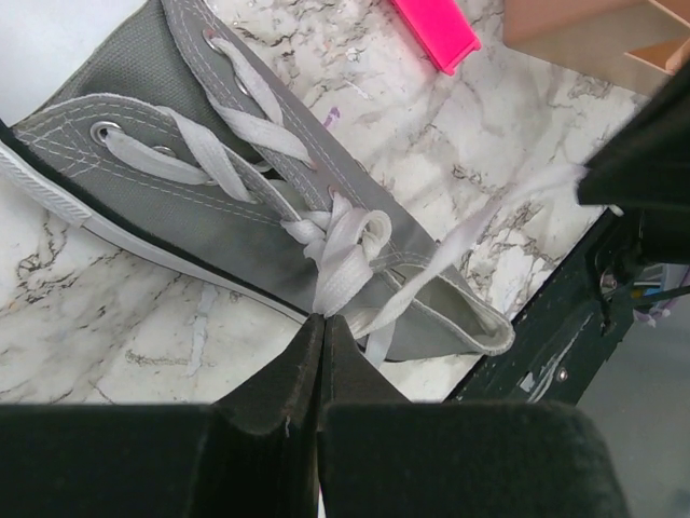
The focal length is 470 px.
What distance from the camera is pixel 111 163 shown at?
0.484ft

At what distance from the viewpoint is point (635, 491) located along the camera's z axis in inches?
20.25

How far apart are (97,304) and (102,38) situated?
0.10 meters

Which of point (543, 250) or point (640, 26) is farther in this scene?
point (543, 250)

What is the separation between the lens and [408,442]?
0.03 m

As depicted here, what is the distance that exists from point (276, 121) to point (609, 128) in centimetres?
37.1

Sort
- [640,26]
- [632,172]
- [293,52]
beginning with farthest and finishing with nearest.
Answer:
[640,26], [293,52], [632,172]

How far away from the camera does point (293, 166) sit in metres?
0.16

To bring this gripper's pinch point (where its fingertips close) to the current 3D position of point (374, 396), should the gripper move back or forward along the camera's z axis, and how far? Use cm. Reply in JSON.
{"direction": "back", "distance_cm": 6.8}

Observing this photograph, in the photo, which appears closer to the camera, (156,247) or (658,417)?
(156,247)

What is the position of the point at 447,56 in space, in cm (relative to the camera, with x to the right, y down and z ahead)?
(5.8, -11.4, 26.3)

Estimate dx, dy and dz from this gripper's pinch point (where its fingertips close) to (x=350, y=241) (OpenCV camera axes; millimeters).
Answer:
(8, -26, 6)

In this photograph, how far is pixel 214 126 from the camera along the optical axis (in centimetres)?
15.4

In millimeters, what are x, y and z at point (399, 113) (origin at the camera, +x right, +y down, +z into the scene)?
(31, -81, 263)

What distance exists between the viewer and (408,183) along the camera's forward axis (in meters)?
0.27

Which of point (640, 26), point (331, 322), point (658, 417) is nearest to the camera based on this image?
point (331, 322)

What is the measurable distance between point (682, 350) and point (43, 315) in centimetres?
66.2

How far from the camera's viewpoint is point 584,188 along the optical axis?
206 mm

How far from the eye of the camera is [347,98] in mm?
241

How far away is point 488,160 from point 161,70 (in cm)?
23.0

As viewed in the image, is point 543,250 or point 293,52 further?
point 543,250

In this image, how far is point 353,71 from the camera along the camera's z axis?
242 millimetres

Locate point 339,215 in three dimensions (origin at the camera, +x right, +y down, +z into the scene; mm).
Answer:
(-2, -15, 160)

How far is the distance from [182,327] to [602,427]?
1.400 feet

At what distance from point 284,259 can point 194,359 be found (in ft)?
0.20

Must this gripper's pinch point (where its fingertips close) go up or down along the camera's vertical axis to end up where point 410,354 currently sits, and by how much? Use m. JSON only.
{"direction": "down", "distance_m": 0.027}

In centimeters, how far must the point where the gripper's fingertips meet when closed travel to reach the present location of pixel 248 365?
8.6
